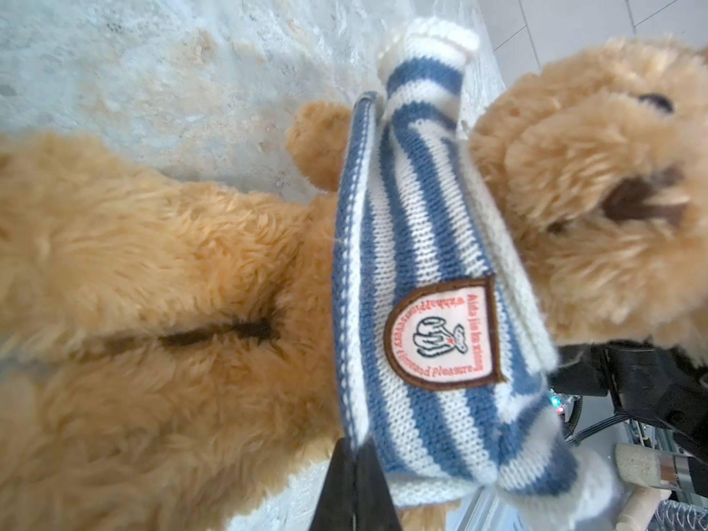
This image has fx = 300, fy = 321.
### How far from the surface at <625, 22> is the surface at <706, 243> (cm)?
63.2 cm

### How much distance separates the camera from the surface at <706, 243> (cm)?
7.5 cm

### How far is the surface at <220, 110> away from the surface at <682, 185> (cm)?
20.4 cm

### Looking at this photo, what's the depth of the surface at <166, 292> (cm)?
9.0 cm

